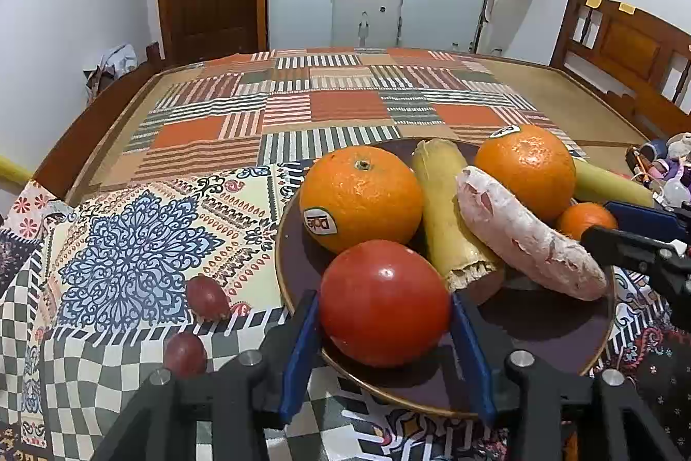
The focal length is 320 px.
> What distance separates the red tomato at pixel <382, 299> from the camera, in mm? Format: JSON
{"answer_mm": 97}
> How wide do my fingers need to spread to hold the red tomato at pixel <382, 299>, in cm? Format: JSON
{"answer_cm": 4.3}
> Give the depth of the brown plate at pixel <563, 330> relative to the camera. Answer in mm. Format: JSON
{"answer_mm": 138}
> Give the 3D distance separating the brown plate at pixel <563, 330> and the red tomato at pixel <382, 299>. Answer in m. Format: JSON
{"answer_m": 0.106}
